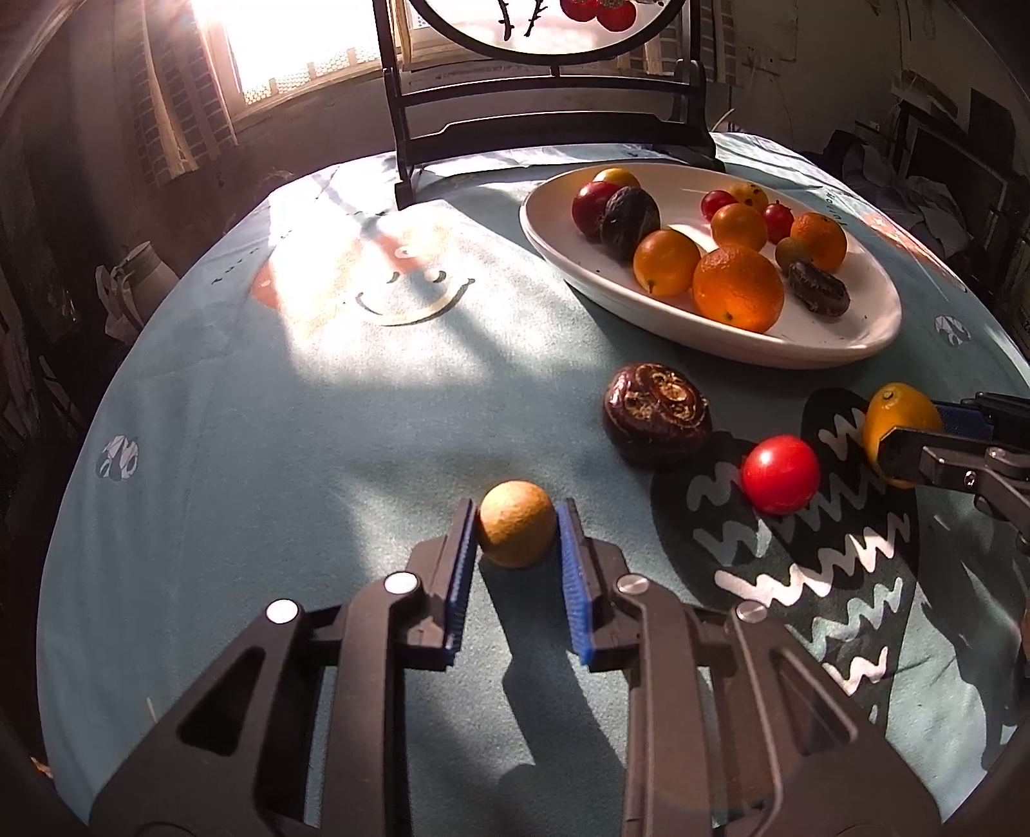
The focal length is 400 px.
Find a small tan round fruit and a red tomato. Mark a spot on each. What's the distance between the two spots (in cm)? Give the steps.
Small tan round fruit: at (515, 533), depth ≈ 11.0 cm
Red tomato: at (781, 475), depth ≈ 11.1 cm
Offset across the image ≈ 9.1 cm
Depth offset = 11.1 - 11.0 = 0.1 cm
Distance = √(offset across the image² + depth offset²) = √(9.1² + 0.1²) = 9.1 cm
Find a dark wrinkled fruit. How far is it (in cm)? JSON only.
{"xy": [657, 413], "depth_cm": 12.9}
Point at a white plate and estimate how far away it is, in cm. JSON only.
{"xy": [644, 310], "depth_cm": 14.8}
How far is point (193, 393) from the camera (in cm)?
17.6
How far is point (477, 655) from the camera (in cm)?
10.2
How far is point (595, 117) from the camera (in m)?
0.35
